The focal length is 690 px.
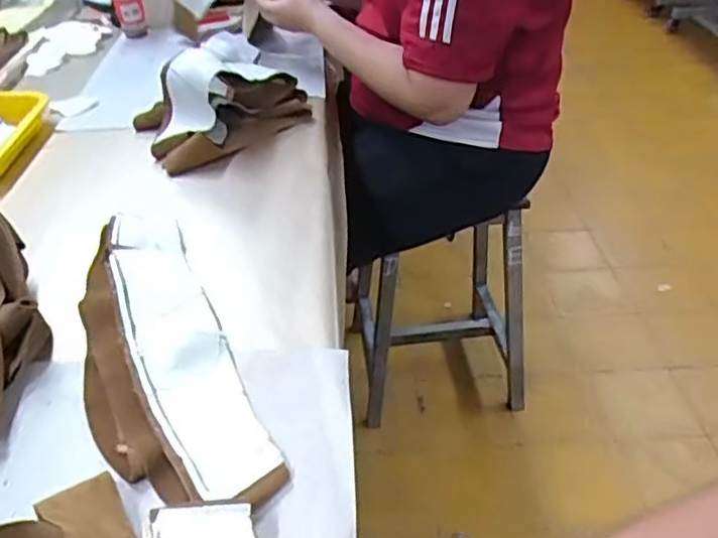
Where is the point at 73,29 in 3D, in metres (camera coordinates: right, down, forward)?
(-0.535, -0.448, 1.296)

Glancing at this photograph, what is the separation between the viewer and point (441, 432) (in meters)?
1.453

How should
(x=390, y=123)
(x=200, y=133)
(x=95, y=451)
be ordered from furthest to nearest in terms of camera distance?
(x=390, y=123) > (x=200, y=133) > (x=95, y=451)

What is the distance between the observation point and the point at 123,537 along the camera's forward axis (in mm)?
462

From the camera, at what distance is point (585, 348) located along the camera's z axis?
1.634m

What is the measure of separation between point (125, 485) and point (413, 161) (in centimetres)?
70.6

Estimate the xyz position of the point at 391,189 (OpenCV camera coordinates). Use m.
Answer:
(0.052, -0.127, 1.108)

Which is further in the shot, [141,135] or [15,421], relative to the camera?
[141,135]

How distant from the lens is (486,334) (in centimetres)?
154.5

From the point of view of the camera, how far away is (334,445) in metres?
0.537

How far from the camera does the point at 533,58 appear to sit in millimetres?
1008

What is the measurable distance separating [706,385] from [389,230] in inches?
35.10

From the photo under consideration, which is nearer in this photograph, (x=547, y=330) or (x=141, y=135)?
(x=141, y=135)

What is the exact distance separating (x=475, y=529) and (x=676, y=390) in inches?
22.81

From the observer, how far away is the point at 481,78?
0.960 m

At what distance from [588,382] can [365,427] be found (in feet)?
1.746

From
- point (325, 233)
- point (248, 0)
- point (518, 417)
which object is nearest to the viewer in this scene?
point (325, 233)

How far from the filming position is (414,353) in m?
1.555

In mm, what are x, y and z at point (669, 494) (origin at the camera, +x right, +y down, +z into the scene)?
(607, 441, 1354)

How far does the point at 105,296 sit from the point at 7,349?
0.325ft

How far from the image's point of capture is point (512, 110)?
1.071m

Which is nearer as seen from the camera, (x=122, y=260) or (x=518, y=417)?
(x=122, y=260)
